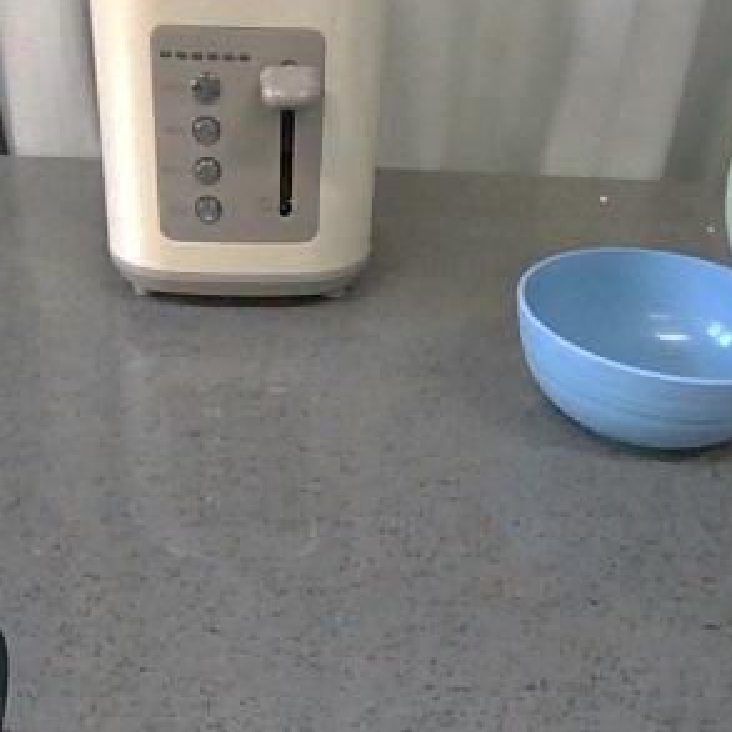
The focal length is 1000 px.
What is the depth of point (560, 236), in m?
0.692
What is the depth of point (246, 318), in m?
0.570
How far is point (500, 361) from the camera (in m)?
0.533
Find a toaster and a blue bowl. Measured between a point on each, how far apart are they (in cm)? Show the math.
Toaster: at (238, 18), depth ≈ 48.0 cm
Blue bowl: at (650, 343), depth ≈ 51.4 cm
Gap in the image plane ≈ 26.0 cm
Depth gap = 51.4 - 48.0 = 3.4 cm
Distance = √(gap in the image plane² + depth gap²) = √(26.0² + 3.4²) = 26.2 cm
